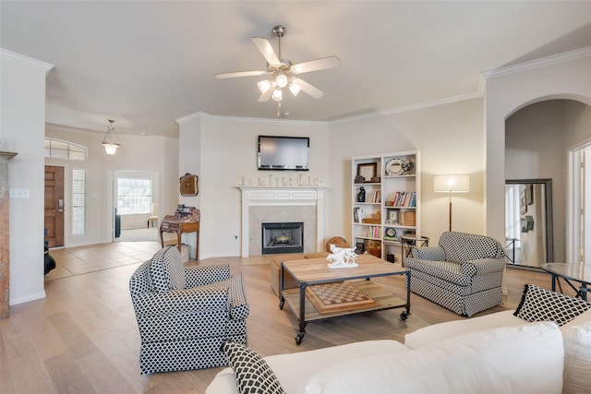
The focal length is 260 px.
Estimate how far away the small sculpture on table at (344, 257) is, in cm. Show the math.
Edges: (326, 256), (357, 256)
Physical size ≈ 31.9 cm
Apparent size = 357 − 326 = 31 px
Distance = focal length × physical size / apparent size = 260 × 31.9 / 31 = 267.5 cm
